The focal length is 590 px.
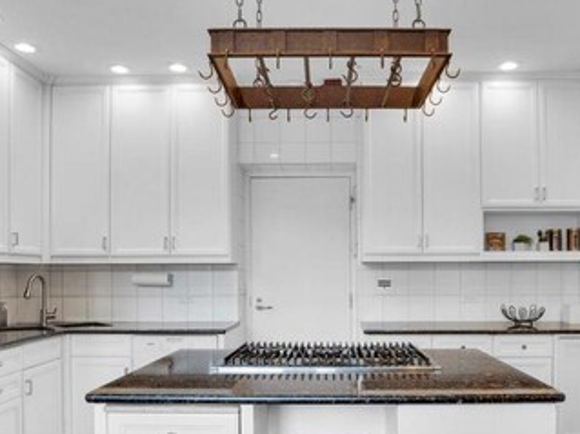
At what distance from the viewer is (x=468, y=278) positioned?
14.8 ft

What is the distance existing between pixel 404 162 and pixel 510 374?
2.50 metres

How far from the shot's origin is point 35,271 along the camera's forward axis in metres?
4.74

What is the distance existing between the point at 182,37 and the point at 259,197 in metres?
1.53

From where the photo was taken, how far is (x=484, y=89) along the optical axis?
4.35 m

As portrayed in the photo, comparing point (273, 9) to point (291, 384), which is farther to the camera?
point (273, 9)

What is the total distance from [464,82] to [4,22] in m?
3.01

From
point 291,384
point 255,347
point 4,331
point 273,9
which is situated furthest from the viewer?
point 4,331

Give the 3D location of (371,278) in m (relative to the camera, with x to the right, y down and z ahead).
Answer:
(0.66, 0.50, 4.62)

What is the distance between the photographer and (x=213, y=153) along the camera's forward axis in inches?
176

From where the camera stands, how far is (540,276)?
4.45 metres

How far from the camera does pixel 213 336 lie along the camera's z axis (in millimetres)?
4056

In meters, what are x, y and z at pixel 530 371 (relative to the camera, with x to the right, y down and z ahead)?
(1.63, 1.05, 3.81)

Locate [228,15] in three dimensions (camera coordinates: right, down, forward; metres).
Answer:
(-0.34, -1.11, 3.46)

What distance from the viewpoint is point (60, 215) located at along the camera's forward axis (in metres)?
4.45

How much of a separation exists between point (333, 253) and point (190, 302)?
1220mm

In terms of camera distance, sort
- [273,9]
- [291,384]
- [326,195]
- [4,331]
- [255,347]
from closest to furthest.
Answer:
[291,384] → [255,347] → [273,9] → [4,331] → [326,195]

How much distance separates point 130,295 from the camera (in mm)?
4714

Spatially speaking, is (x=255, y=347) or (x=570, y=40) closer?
(x=255, y=347)

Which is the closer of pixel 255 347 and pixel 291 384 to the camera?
pixel 291 384

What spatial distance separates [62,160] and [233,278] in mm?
1525

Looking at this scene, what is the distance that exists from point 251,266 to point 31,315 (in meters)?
1.74

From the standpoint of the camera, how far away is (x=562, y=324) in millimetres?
4175
